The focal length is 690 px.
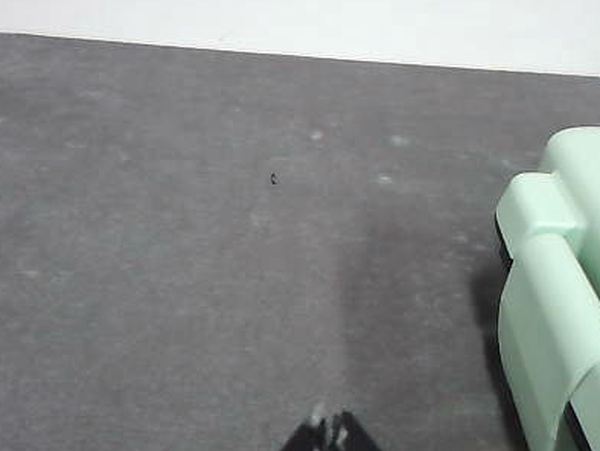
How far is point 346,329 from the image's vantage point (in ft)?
1.079

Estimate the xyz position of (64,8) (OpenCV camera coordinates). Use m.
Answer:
(-0.220, -0.203, 0.678)

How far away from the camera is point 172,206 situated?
0.423 metres

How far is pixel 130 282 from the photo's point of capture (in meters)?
0.353

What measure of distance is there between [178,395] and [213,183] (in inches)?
7.61

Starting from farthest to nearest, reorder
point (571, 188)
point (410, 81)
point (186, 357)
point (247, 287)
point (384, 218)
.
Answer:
point (410, 81), point (384, 218), point (247, 287), point (186, 357), point (571, 188)

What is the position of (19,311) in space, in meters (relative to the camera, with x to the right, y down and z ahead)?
(-0.131, 0.041, 0.329)

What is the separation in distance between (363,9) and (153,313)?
1.455 ft

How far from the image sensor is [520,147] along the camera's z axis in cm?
53.4

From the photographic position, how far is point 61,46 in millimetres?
677

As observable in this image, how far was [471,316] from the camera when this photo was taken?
13.53 inches

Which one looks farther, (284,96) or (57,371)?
(284,96)

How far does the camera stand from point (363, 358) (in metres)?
0.312

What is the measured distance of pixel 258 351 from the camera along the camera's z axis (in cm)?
31.2

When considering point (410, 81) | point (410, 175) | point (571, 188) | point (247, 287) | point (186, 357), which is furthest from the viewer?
point (410, 81)

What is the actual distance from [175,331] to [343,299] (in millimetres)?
85

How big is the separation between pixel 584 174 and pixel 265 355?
15.9cm

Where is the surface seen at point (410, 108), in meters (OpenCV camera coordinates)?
(0.094, -0.099, 0.593)

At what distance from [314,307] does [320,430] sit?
23.4 centimetres

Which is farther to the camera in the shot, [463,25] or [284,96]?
[463,25]

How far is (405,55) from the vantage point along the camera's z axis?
27.47 inches

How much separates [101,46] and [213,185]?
311mm

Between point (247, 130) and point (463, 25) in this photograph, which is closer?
point (247, 130)
